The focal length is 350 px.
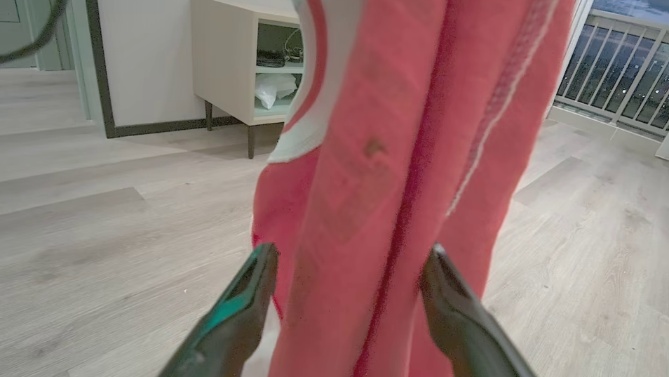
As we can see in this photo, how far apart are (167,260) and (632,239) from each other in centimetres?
166.7

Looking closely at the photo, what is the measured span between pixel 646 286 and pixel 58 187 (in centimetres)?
181.3

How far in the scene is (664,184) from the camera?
211.6 centimetres

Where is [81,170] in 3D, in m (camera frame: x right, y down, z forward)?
(-0.785, -0.054, 1.091)

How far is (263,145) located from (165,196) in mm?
523

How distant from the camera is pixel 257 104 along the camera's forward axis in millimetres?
1310

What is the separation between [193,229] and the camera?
0.930 metres

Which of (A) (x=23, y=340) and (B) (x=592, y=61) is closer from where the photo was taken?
(A) (x=23, y=340)

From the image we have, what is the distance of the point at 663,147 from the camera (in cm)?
271.3

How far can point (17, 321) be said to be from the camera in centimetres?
62.0

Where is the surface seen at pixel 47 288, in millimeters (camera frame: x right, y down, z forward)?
(-573, 199, 691)

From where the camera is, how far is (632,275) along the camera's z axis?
1.104m

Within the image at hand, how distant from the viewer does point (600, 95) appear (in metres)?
3.046

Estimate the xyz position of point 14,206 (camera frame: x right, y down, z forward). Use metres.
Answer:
(-0.826, 0.045, 0.895)

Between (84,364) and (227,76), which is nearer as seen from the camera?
(84,364)

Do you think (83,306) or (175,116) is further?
(175,116)

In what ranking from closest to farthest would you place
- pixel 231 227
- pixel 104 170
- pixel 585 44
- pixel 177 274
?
pixel 177 274 → pixel 231 227 → pixel 104 170 → pixel 585 44

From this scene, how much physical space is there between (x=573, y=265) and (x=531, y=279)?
0.229m

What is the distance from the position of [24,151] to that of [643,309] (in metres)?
1.975

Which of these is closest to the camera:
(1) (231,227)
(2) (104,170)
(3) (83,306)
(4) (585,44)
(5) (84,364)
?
(5) (84,364)

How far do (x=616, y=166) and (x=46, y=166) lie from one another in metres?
3.032

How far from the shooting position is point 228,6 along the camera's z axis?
1.164m

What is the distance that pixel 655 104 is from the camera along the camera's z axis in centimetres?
281.5
